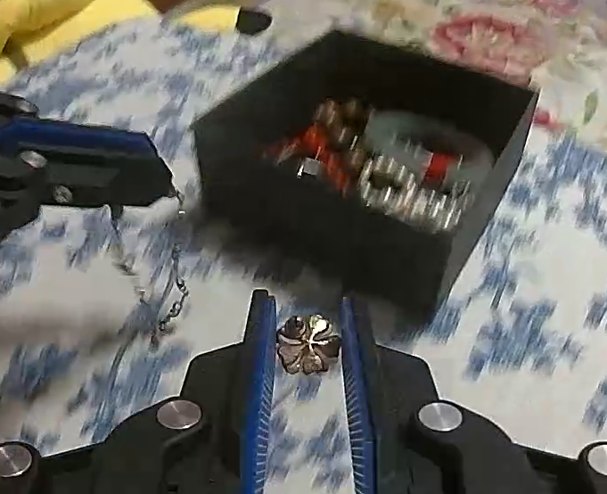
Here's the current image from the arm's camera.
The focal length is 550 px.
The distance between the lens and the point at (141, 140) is 0.181 m.
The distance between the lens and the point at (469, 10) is 1.144 m.
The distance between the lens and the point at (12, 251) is 0.263 m.
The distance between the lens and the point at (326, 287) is 0.248 m.
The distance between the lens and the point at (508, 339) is 0.225 m.
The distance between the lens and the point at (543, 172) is 0.301 m.
